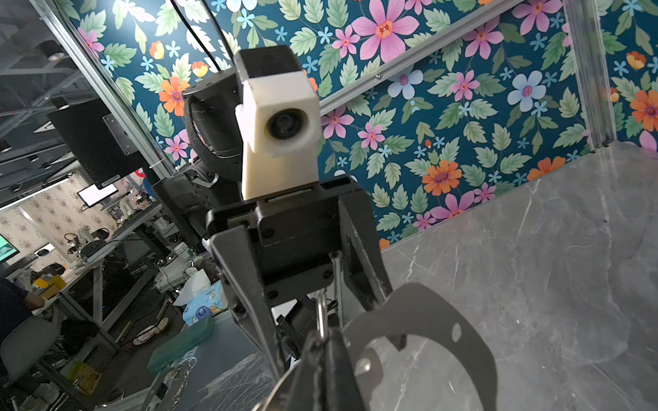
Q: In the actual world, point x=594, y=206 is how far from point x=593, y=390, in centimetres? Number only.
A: 34.1
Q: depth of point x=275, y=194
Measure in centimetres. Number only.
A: 19.1
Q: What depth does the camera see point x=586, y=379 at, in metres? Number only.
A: 0.378
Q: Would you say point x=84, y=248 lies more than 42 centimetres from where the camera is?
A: yes
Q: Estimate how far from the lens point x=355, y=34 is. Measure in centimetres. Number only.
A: 63.2
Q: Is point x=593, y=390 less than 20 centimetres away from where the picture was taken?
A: no
